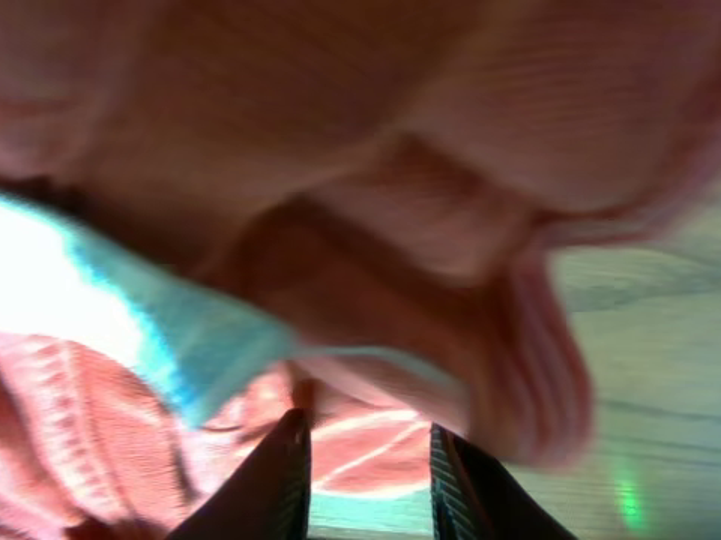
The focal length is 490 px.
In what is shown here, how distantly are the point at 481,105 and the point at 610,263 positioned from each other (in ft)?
0.187

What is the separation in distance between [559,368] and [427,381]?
0.156 feet

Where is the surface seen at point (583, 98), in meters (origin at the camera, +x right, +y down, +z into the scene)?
(0.046, -0.035, 0.098)

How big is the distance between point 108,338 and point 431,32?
4.05 inches

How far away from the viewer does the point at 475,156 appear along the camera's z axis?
108 millimetres

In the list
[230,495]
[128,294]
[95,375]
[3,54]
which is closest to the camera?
[230,495]

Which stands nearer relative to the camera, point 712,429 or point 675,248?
point 675,248

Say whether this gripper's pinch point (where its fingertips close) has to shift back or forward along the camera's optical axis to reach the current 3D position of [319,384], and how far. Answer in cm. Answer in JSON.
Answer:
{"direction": "forward", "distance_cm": 3.8}

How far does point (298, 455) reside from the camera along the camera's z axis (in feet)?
0.259

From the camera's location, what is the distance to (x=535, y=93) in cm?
9.8

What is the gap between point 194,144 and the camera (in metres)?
0.109

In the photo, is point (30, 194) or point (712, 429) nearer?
point (30, 194)

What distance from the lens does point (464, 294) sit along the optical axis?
0.131 metres

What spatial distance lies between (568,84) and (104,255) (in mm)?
111

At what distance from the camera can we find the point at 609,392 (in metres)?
0.159

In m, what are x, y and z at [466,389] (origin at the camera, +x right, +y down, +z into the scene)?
(0.030, 0.034, 0.137)

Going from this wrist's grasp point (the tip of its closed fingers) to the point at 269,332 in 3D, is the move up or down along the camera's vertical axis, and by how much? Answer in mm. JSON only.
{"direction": "up", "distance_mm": 19}

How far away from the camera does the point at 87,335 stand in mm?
123

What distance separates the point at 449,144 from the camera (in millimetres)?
106

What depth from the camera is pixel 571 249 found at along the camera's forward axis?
0.122 meters

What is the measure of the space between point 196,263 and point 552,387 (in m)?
0.114

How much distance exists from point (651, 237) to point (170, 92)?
0.384 ft

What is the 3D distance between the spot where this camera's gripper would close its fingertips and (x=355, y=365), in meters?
0.033

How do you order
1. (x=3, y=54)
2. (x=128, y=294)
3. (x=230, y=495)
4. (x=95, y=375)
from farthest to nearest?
(x=95, y=375), (x=128, y=294), (x=3, y=54), (x=230, y=495)

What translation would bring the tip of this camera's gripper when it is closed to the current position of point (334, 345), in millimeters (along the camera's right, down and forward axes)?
(-8, -15, 29)

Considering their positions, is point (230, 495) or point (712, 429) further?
point (712, 429)

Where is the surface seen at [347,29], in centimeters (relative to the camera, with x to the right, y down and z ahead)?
(-0.2, -4.6, 9.2)
